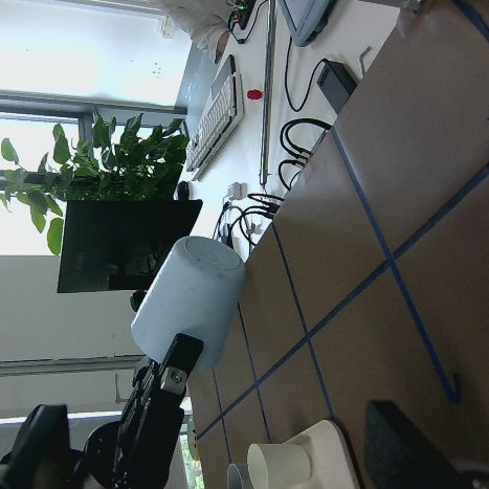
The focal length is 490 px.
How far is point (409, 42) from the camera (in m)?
0.583
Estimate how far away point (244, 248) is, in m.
1.237
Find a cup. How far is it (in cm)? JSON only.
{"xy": [276, 465], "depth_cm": 76.2}
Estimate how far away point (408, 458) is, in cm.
11.7
